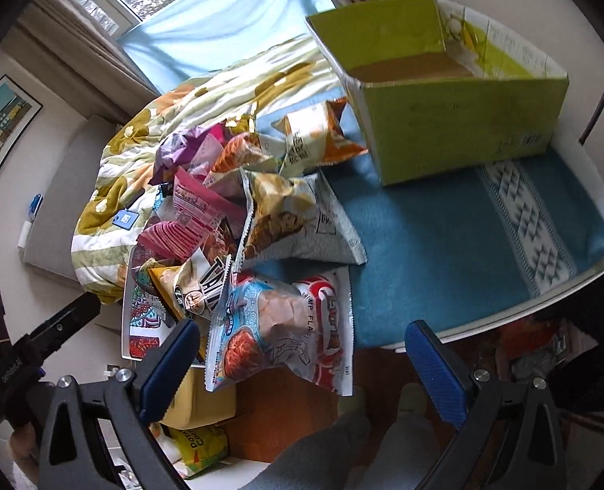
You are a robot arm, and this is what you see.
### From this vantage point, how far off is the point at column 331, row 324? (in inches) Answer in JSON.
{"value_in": 7.3}

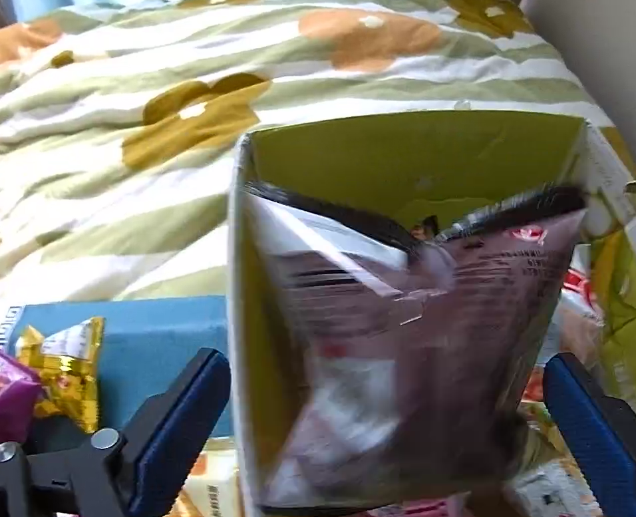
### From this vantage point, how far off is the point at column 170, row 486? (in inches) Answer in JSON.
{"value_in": 3.1}

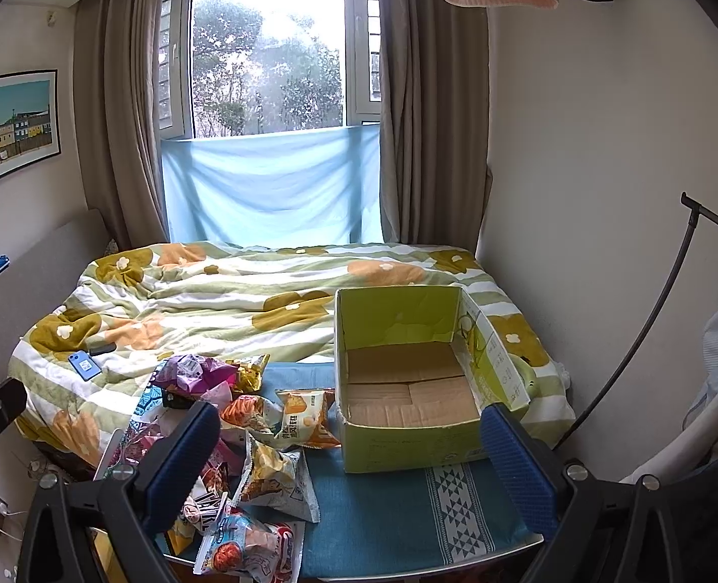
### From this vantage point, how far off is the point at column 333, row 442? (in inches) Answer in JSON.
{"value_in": 15.3}

